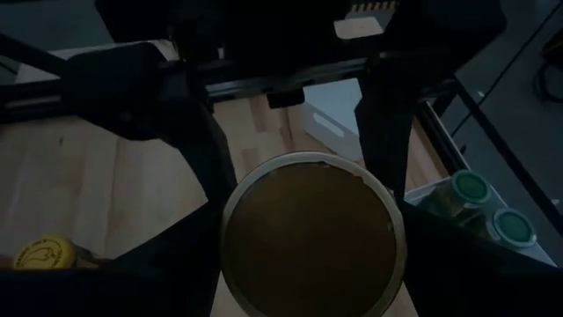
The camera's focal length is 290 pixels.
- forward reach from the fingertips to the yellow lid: 13 centimeters.
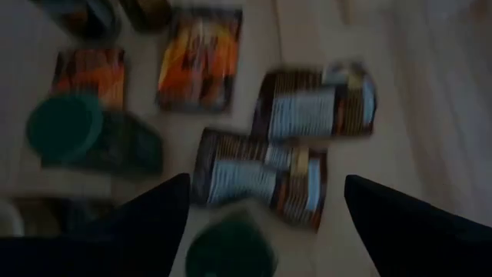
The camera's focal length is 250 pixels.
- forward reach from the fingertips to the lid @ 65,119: 4 centimeters.
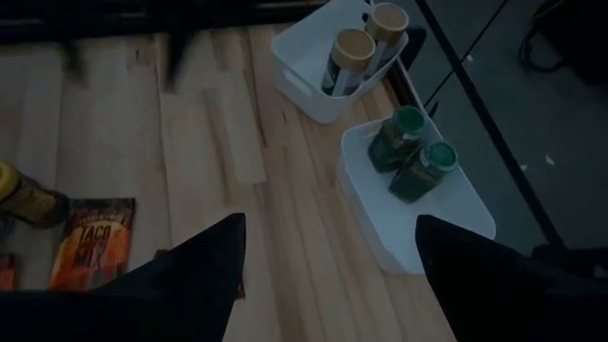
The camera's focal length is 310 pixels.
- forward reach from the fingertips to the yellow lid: 18 centimeters.
